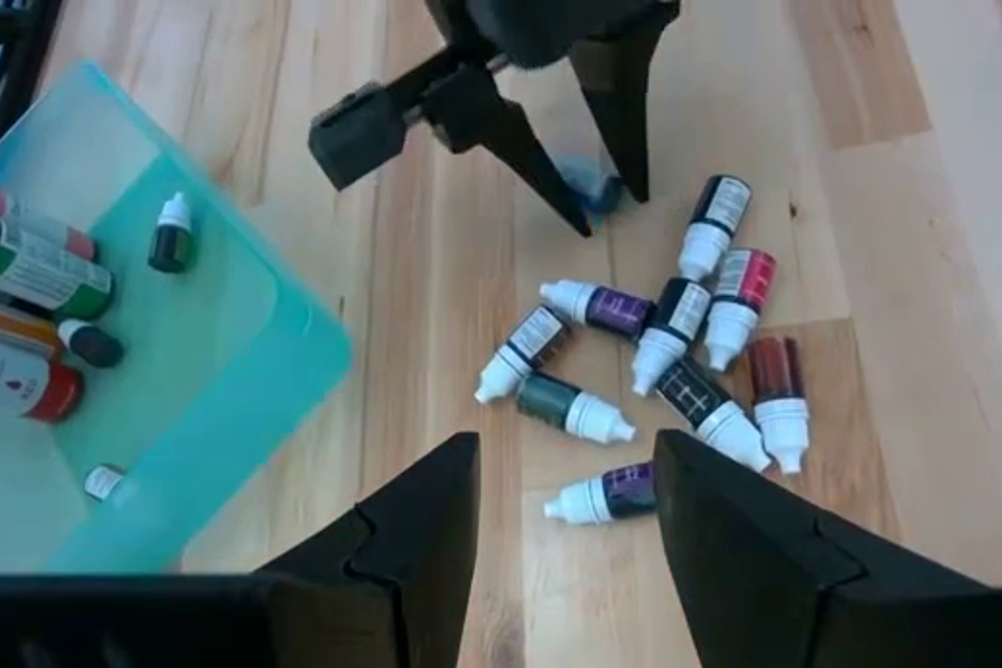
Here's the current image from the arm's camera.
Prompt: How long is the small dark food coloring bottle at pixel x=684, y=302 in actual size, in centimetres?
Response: I'd put the small dark food coloring bottle at pixel x=684, y=302 at 4.8 cm.

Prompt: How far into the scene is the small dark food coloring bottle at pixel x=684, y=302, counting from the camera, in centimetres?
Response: 24.0 cm, roughly.

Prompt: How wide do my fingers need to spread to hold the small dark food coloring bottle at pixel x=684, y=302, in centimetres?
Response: About 1.7 cm, judging by the image.

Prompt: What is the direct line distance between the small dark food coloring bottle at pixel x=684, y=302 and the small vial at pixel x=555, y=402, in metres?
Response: Just about 0.063 m.

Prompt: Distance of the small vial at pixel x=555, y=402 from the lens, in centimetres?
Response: 24.5 cm or so.

